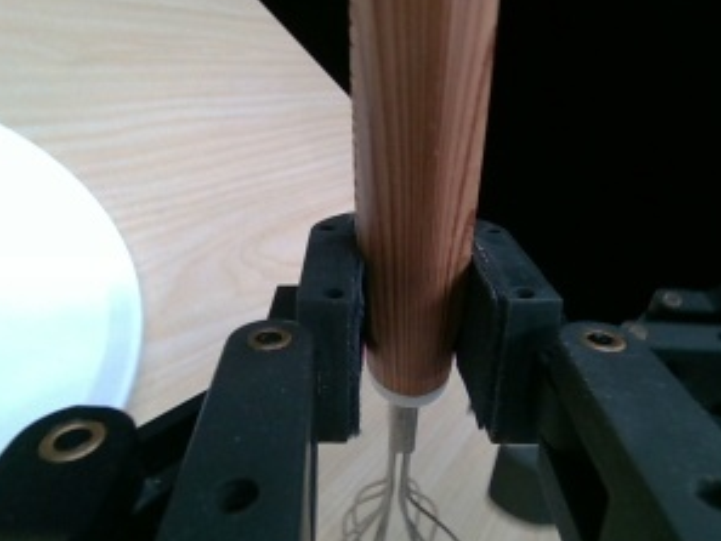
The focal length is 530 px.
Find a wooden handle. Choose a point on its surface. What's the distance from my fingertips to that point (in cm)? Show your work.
Where the fingertips would meet: pixel (418, 271), depth ≈ 11.2 cm
Wooden handle: pixel (423, 13), depth ≈ 6.6 cm
Forward = object depth − fingertip depth = 6.6 − 11.2 = -4.6 cm
Right of the fingertips ≈ -0.3 cm
Down from the fingertips ≈ -3.3 cm
Distance = √(forward² + right² + down²) = √((-4.6)² + (-0.3)² + (-3.3)²) = 5.7 cm
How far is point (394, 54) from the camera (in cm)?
7.0
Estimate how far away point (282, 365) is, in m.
0.070
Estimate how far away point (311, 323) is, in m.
0.082
